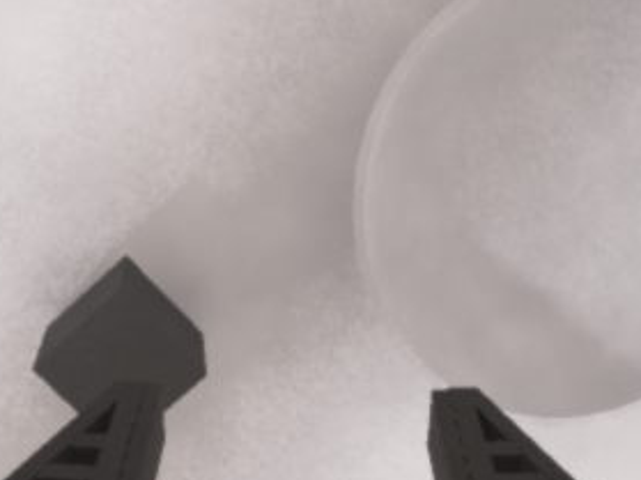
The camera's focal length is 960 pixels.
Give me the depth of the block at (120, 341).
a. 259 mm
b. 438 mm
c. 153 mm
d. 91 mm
a

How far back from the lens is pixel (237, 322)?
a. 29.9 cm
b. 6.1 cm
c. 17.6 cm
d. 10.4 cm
a

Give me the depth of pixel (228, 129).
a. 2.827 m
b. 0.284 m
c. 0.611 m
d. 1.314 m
b

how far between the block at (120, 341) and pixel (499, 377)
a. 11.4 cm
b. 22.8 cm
a

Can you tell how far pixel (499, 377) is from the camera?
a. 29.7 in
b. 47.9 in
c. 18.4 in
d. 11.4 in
d

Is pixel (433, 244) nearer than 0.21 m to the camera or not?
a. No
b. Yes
a

